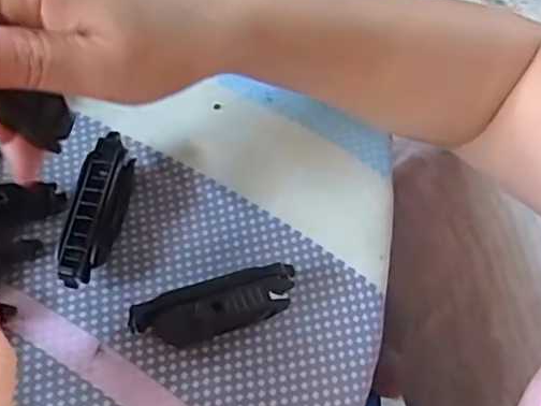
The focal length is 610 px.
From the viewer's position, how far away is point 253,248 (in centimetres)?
31.6

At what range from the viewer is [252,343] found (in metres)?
0.29

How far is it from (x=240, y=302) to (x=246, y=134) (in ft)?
0.37

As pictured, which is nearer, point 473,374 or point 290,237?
point 290,237

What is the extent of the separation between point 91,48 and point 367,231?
172 mm

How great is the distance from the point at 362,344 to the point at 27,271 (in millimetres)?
169

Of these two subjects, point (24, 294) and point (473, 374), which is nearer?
point (24, 294)

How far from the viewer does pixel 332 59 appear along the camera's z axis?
290mm

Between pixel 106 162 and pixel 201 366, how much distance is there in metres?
0.11

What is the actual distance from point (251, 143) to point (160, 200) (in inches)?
2.45

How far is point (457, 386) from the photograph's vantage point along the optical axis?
465mm

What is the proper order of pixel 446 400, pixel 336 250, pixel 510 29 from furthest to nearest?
pixel 446 400
pixel 510 29
pixel 336 250

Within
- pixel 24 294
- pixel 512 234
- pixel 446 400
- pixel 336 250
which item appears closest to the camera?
pixel 24 294

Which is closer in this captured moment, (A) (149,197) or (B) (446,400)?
(A) (149,197)

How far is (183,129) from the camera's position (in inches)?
13.72

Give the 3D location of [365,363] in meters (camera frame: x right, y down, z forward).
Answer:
(0.045, 0.078, 0.291)

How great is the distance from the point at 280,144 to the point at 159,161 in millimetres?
69

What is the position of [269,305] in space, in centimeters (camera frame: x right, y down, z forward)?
(-0.1, 4.7, 27.8)

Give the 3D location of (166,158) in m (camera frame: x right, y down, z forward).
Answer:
(-0.057, -0.024, 0.337)

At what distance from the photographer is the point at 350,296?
30.8 cm

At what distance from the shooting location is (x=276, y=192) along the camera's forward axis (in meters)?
0.34

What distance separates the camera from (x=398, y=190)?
1.472 ft

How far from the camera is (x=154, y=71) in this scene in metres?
0.23
